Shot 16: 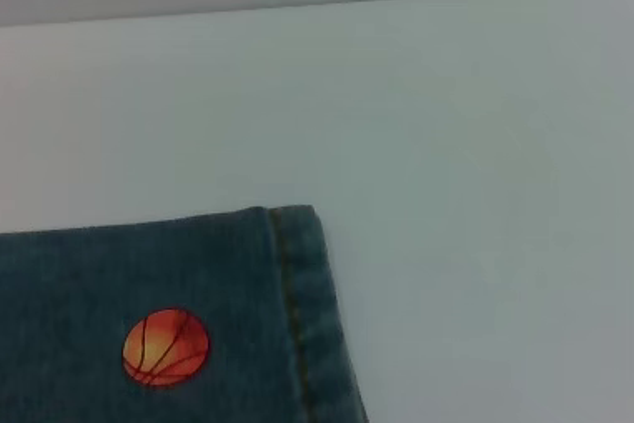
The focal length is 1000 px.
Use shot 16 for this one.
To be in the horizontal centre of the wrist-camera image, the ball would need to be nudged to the right.
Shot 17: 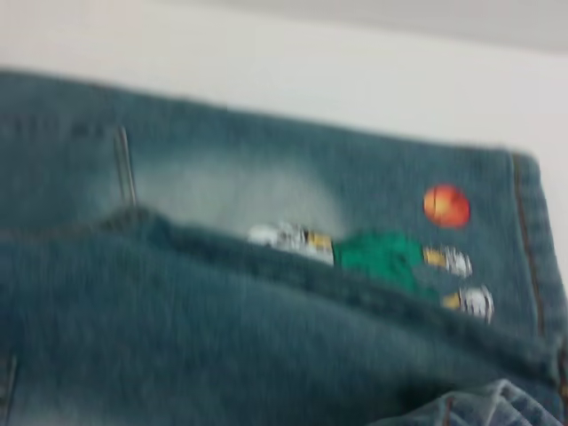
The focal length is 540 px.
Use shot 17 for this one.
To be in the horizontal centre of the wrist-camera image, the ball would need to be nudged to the left.
